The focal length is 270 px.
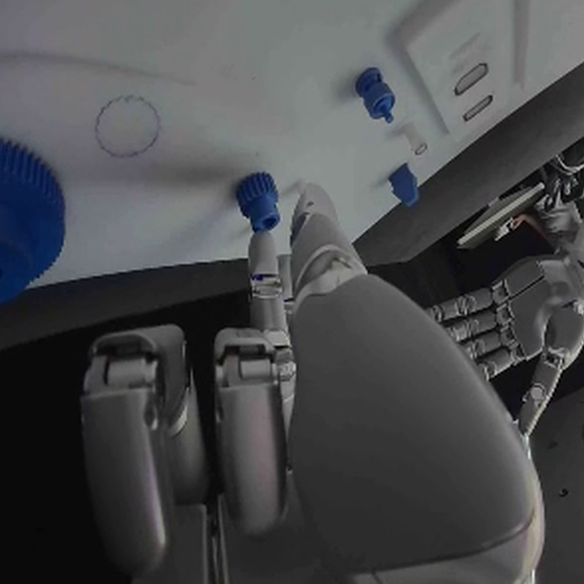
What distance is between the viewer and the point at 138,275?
0.163m

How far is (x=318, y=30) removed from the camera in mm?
82

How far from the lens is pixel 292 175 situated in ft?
0.513

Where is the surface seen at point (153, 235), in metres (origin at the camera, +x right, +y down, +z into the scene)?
(-0.077, -0.025, 0.141)

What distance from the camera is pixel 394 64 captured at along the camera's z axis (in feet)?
0.345

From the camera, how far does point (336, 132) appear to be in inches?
5.39

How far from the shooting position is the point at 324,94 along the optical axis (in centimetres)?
11.1

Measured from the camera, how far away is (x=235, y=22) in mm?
70

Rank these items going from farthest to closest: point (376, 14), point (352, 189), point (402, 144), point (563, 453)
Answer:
point (563, 453)
point (352, 189)
point (402, 144)
point (376, 14)

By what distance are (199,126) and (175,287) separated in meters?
0.125

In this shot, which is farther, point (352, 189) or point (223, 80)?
point (352, 189)

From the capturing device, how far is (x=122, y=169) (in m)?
0.097

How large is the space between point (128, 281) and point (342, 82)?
15.5cm

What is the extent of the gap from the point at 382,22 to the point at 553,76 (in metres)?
0.195

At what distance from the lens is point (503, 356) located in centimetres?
20.4

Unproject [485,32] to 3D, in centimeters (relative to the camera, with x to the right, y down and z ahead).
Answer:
(8.7, -10.5, 8.4)

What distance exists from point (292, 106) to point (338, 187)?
3.46 inches

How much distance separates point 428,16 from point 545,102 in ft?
0.780

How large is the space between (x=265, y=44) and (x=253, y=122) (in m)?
0.032

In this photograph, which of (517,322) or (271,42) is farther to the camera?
(517,322)

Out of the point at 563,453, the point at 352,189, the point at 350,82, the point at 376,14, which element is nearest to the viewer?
the point at 376,14

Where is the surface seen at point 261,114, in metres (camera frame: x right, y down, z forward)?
(-0.015, -0.061, 0.108)

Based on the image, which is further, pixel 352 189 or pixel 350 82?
pixel 352 189
